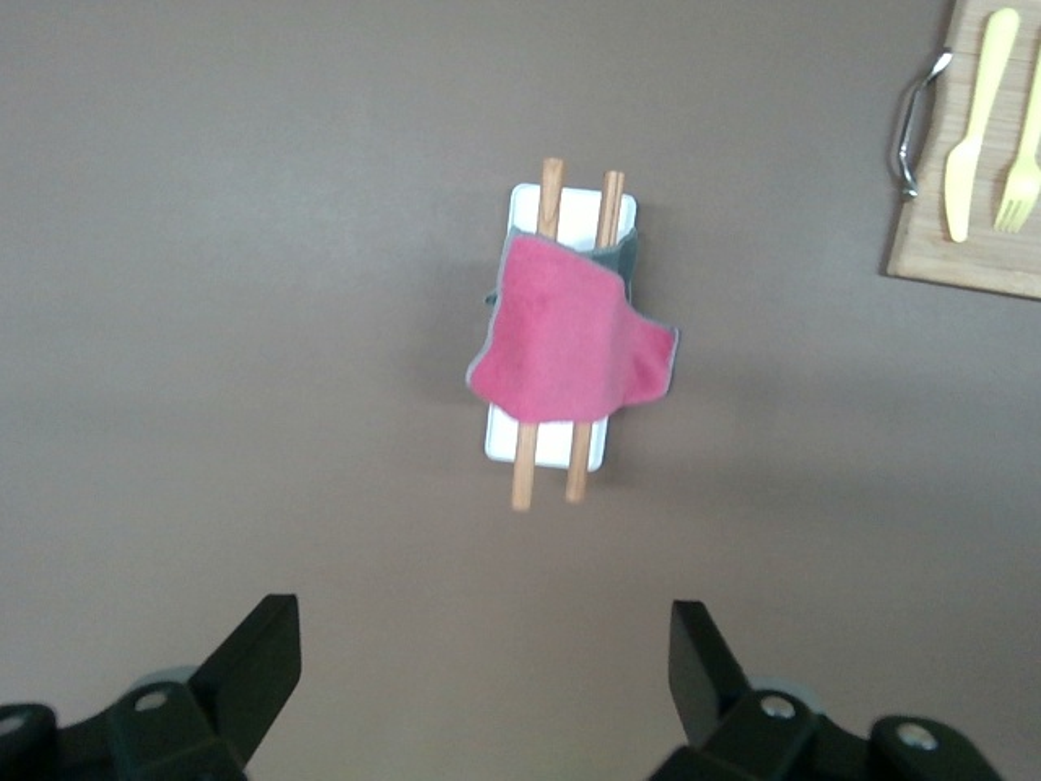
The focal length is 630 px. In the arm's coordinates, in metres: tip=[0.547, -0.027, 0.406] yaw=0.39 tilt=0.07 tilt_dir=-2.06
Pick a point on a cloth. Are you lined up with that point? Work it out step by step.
Cloth: pixel (570, 353)
Going straight down, the gripper lands at: (532, 429)
Error right in the picture ≈ 0.027 m
Error up in the picture ≈ 0.055 m
Picture right, in the arm's axes = (cos(yaw), sin(yaw)) = (cos(0.39), sin(0.39)) = (0.925, 0.380)
Picture up, in the arm's axes = (-sin(yaw), cos(yaw)) = (-0.380, 0.925)
Move = error right × picture right + error up × picture up = 0.027 × (0.925, 0.380) + 0.055 × (-0.380, 0.925) = (0.004, 0.061) m
New position = tip + move = (0.547, -0.027) + (0.004, 0.061) = (0.551, 0.034) m
Distance to move = √(0.004² + 0.061²) = 0.061 m
Lined up (within 0.02 m)? 0.061 ≥ 0.02, so no
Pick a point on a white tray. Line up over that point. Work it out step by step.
White tray: pixel (579, 204)
Going straight down, the gripper lands at: (532, 429)
Error right in the picture ≈ 0.039 m
Error up in the picture ≈ 0.175 m
Picture right, in the arm's axes = (cos(yaw), sin(yaw)) = (cos(0.39), sin(0.39)) = (0.925, 0.380)
Picture up, in the arm's axes = (-sin(yaw), cos(yaw)) = (-0.380, 0.925)
Move = error right × picture right + error up × picture up = 0.039 × (0.925, 0.380) + 0.175 × (-0.380, 0.925) = (-0.030, 0.177) m
New position = tip + move = (0.547, -0.027) + (-0.030, 0.177) = (0.517, 0.150) m
Distance to move = √((-0.030)² + 0.177²) = 0.180 m
Lined up to begin with (within 0.02 m)? 0.180 ≥ 0.02, so no
